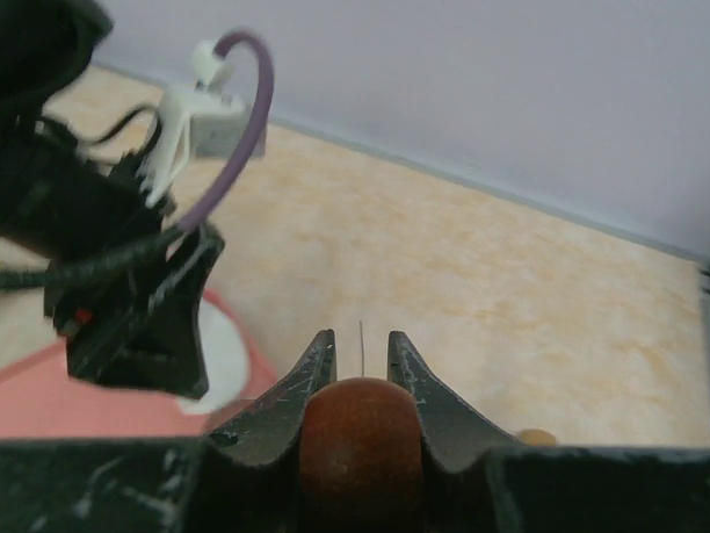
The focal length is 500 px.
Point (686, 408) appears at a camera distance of 47 centimeters.
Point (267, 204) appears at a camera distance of 57 centimeters.
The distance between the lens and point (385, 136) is 64 centimeters.
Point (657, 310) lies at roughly 54 centimeters from the camera.
